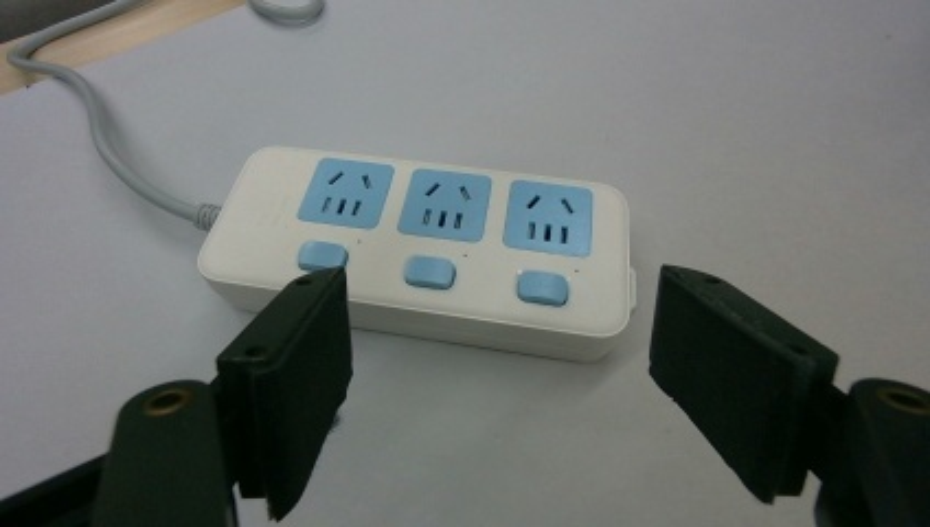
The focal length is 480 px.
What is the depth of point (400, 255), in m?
0.183
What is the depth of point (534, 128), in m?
0.260
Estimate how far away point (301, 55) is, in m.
0.293
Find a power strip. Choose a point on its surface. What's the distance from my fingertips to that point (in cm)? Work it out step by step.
Where the fingertips would meet: pixel (505, 295), depth ≈ 11.4 cm
Power strip: pixel (483, 253), depth ≈ 18.3 cm
Ahead = object depth - fingertip depth = 18.3 - 11.4 = 6.9 cm
Right of the fingertips ≈ -0.2 cm
Down from the fingertips ≈ -1.1 cm
Total distance = sqrt(ahead^2 + right^2 + down^2) = sqrt(6.9^2 + (-0.2)^2 + (-1.1)^2) = 7.0 cm
